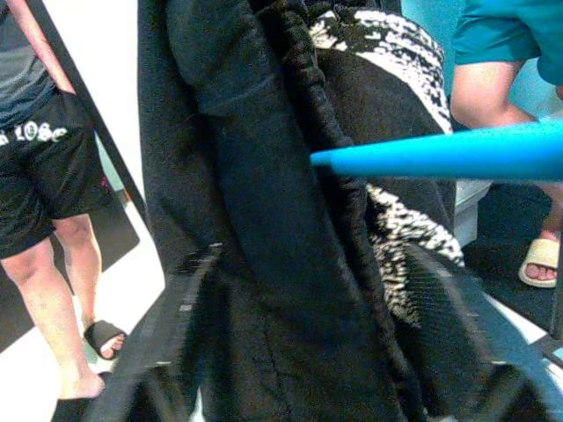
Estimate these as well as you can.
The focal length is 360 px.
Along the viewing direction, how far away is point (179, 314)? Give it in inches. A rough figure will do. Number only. 3
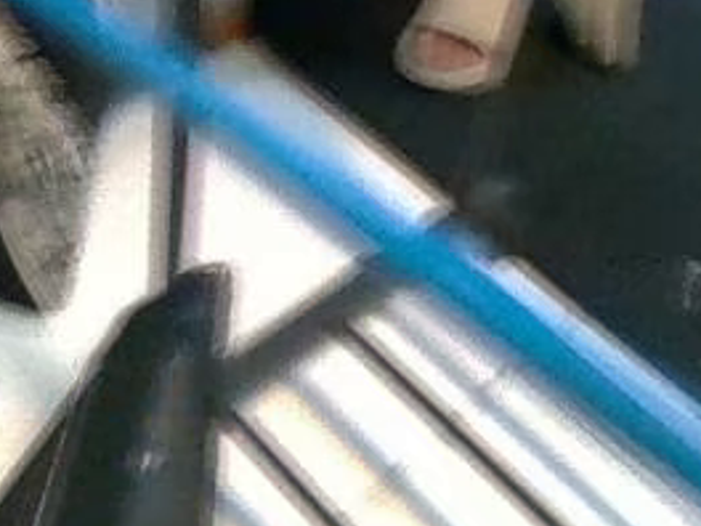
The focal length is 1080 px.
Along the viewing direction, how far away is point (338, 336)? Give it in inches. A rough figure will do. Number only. 34
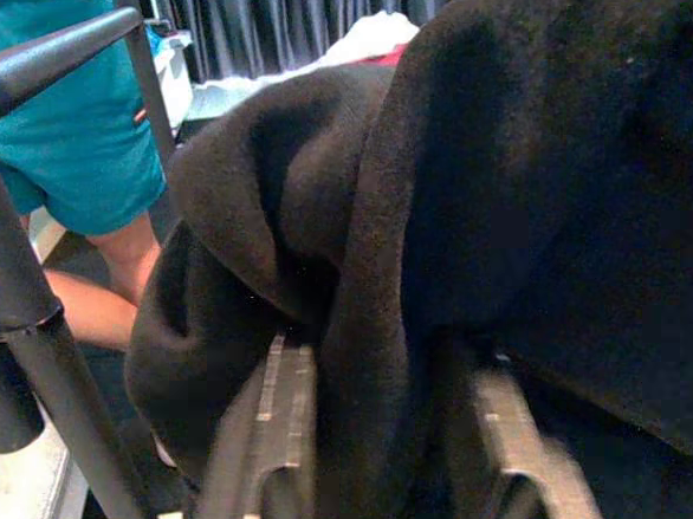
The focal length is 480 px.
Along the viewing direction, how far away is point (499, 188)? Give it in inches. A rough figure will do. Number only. 3
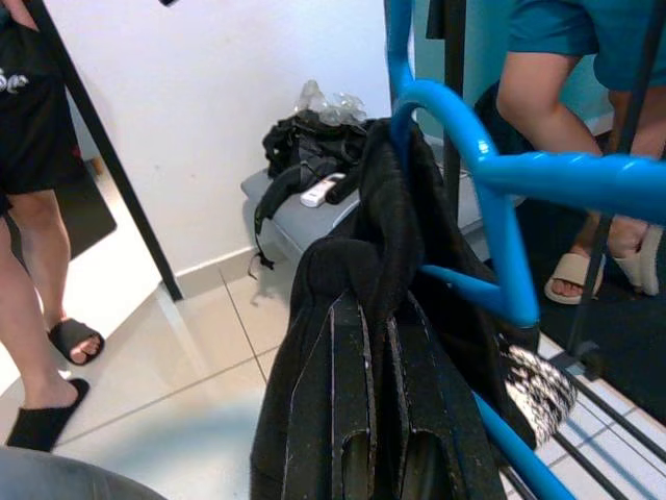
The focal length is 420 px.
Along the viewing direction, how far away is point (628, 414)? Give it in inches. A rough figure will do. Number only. 30
